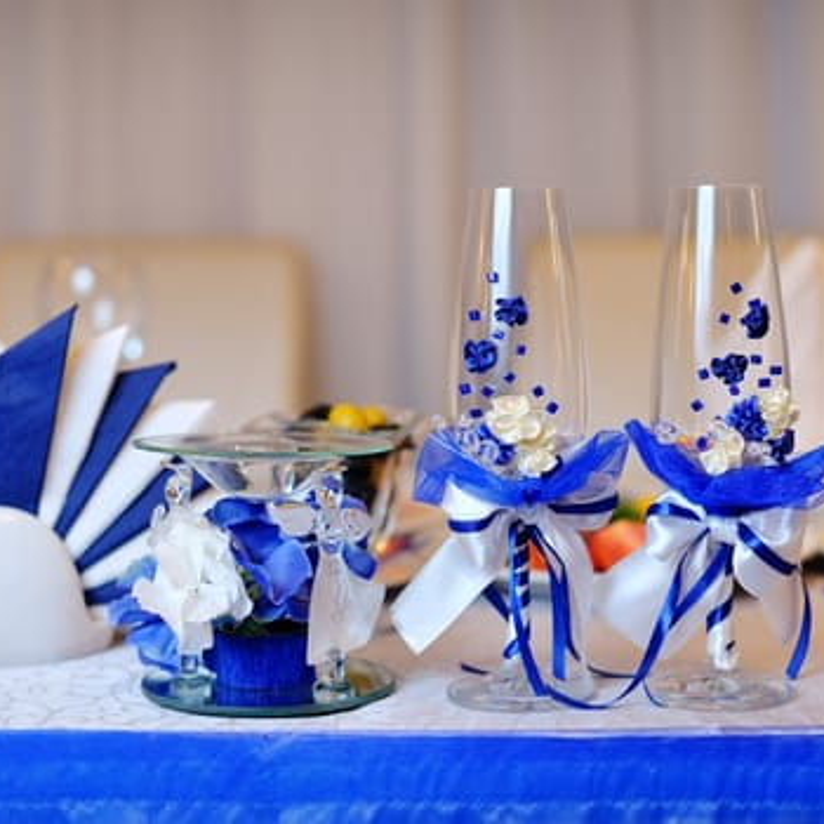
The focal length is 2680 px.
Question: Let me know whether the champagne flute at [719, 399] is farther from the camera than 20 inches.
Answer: yep

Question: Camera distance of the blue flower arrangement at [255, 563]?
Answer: 45.3 inches

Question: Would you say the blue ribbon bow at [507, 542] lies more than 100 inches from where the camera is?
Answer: nope

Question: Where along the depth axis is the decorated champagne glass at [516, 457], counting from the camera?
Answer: 46.1 inches

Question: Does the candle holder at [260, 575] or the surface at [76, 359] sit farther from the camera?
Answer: the surface at [76, 359]

